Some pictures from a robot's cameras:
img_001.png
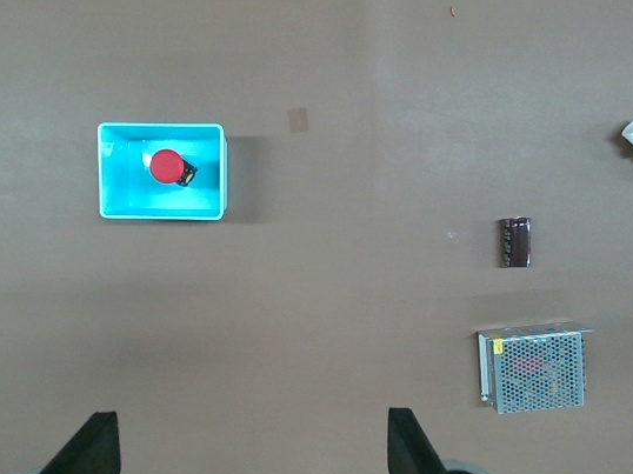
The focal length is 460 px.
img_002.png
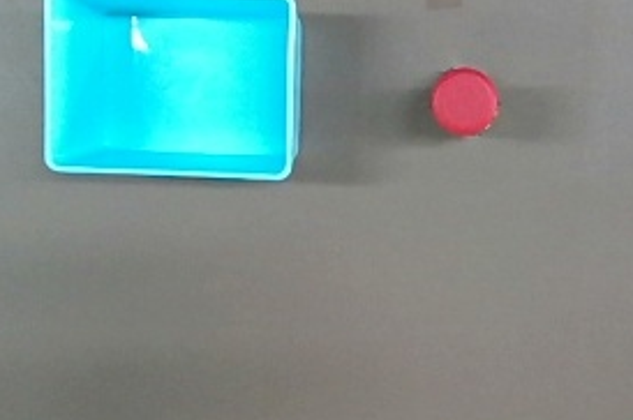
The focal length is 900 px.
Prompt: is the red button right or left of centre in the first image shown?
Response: left

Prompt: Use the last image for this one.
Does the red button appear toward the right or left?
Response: right

